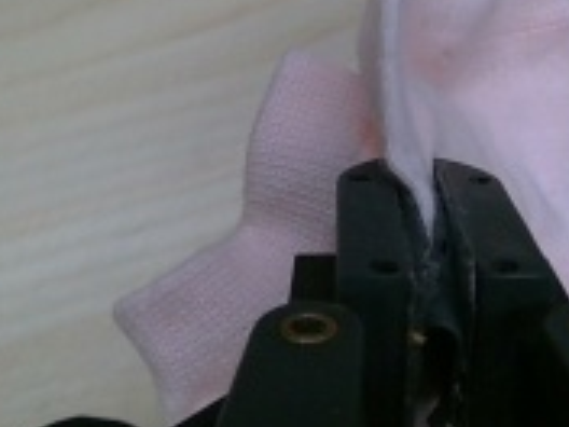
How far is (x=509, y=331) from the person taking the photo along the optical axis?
74 mm

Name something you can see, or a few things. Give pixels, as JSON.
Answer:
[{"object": "sock", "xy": [493, 40]}]

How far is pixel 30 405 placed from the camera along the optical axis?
155 mm

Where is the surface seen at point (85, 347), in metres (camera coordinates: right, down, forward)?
(-0.043, 0.029, 0.159)

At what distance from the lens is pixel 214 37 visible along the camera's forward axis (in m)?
0.18

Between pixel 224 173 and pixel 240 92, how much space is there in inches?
0.88

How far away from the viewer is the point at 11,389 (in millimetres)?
157

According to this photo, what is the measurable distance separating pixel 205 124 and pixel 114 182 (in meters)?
0.03

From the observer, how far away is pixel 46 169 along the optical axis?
0.569ft

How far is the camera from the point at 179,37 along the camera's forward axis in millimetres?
184

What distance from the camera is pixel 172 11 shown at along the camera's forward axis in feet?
0.61

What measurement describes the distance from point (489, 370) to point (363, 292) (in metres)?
0.02

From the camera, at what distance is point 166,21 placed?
0.19 metres

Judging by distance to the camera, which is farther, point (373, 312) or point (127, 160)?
point (127, 160)

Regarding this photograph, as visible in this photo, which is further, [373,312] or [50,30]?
[50,30]

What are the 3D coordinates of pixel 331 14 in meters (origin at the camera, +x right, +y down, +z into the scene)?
(0.013, -0.053, 0.185)
